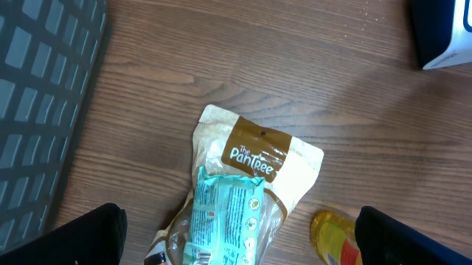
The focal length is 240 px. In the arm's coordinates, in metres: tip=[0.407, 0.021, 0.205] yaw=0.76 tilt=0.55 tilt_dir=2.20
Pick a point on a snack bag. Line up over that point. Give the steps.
Snack bag: pixel (241, 148)
Spot straight below the gripper: (224, 179)
Error right in the picture: about 0.019 m
Error up in the picture: about 0.033 m
Picture right, in the arm's axes = (cos(yaw), sin(yaw)) = (cos(0.76), sin(0.76)) = (0.725, 0.689)
Picture up, in the arm's axes = (-sin(yaw), cos(yaw)) = (-0.689, 0.725)
Move = error right * picture right + error up * picture up = 0.019 * (0.725, 0.689) + 0.033 * (-0.689, 0.725) = (-0.009, 0.037) m
Goal = tip + move = (0.407, 0.021) + (-0.009, 0.037) = (0.398, 0.058) m
Distance to move = sqrt((-0.009)^2 + 0.037^2) = 0.038 m
Lined up to begin with (within 0.02 m)? 0.038 >= 0.02, so no
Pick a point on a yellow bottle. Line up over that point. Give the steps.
Yellow bottle: pixel (332, 236)
Spot straight below the gripper: (224, 179)
Error right in the picture: about 0.117 m
Error up in the picture: about -0.061 m
Picture right, in the arm's axes = (cos(yaw), sin(yaw)) = (cos(0.76), sin(0.76)) = (0.725, 0.689)
Picture up, in the arm's axes = (-sin(yaw), cos(yaw)) = (-0.689, 0.725)
Move = error right * picture right + error up * picture up = 0.117 * (0.725, 0.689) + (-0.061) * (-0.689, 0.725) = (0.127, 0.036) m
Goal = tip + move = (0.407, 0.021) + (0.127, 0.036) = (0.534, 0.057) m
Distance to move = sqrt(0.127^2 + 0.036^2) = 0.132 m
Lined up to begin with (within 0.02 m)? 0.132 >= 0.02, so no
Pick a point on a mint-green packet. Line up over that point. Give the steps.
Mint-green packet: pixel (222, 243)
Spot straight below the gripper: (224, 179)
Error right in the picture: about -0.001 m
Error up in the picture: about -0.067 m
Picture right, in the arm's axes = (cos(yaw), sin(yaw)) = (cos(0.76), sin(0.76)) = (0.725, 0.689)
Picture up, in the arm's axes = (-sin(yaw), cos(yaw)) = (-0.689, 0.725)
Move = error right * picture right + error up * picture up = -0.001 * (0.725, 0.689) + (-0.067) * (-0.689, 0.725) = (0.045, -0.049) m
Goal = tip + move = (0.407, 0.021) + (0.045, -0.049) = (0.452, -0.028) m
Distance to move = sqrt(0.045^2 + (-0.049)^2) = 0.067 m
Lined up to begin with (within 0.02 m)? 0.067 >= 0.02, so no
